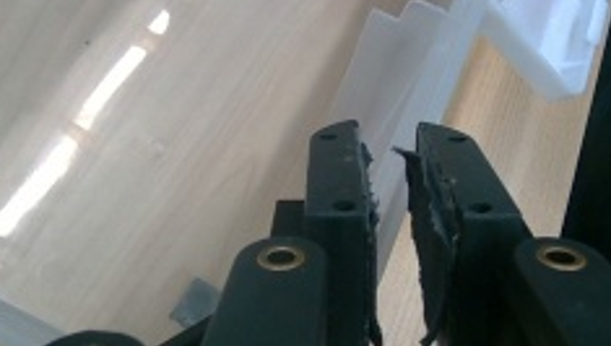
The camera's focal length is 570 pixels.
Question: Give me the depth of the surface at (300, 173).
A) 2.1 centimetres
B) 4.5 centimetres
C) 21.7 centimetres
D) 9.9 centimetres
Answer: C

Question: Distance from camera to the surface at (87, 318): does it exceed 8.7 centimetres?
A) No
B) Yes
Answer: B

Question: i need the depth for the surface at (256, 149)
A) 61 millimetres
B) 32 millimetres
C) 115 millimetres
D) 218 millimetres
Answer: D

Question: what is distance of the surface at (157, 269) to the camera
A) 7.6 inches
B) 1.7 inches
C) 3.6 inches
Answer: A

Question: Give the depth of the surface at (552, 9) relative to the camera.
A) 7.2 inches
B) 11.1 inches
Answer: A

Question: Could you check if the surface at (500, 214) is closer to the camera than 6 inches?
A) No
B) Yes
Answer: B

